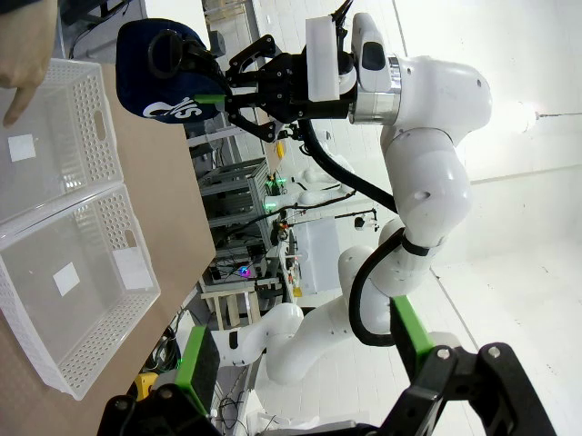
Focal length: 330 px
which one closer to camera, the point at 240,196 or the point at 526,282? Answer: the point at 240,196
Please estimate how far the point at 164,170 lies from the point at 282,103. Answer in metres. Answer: 0.529 m
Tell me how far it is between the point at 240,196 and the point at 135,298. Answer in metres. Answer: 1.820 m
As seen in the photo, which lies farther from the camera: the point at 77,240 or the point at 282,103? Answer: the point at 77,240
